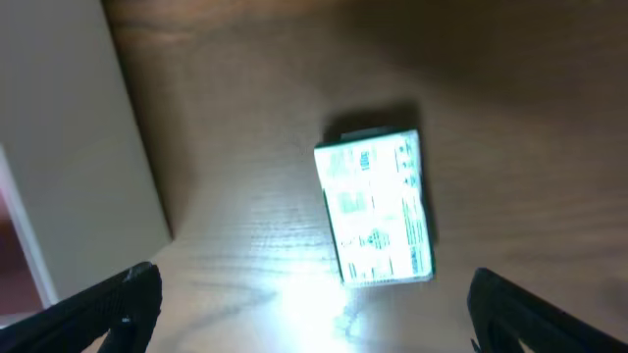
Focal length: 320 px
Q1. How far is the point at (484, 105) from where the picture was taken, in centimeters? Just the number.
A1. 18.5

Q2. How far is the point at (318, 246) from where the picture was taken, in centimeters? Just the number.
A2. 21.8

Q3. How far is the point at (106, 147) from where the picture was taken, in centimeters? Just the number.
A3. 18.7

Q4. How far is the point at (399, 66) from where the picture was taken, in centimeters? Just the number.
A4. 18.7

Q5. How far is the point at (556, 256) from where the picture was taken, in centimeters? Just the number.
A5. 19.6

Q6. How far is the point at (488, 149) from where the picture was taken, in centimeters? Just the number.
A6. 19.0

